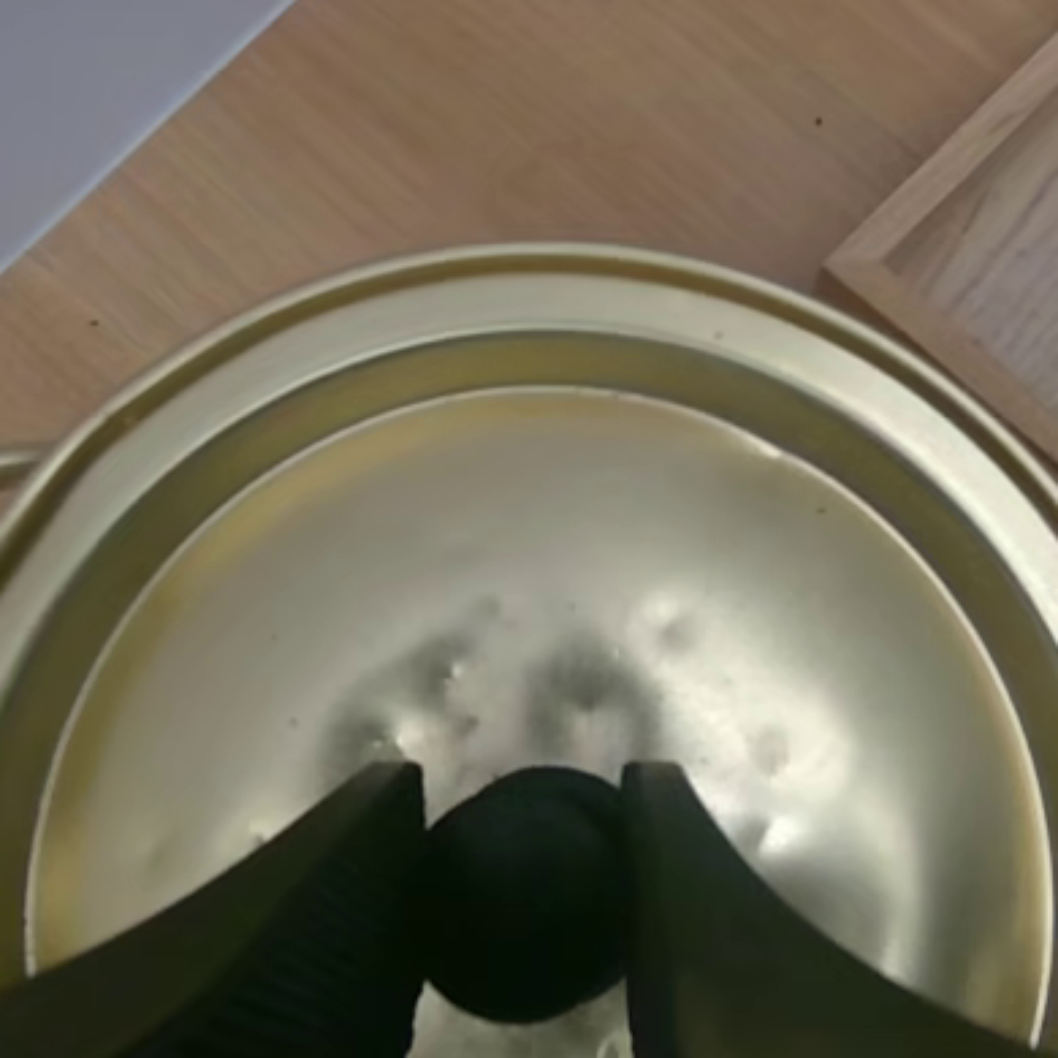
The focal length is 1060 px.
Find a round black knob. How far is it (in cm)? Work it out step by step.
Location: (527, 915)
Edge pixels: (526, 771), (526, 1024)
Size in the image = 1024 - 771 = 253 px
Real size ≈ 2.8 cm
Depth = focal length × real size / size in the image = 1060 × 2.8 / 253 = 11.7 cm
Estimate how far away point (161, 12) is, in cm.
25.6
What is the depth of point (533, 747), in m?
0.146
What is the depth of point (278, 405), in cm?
14.3
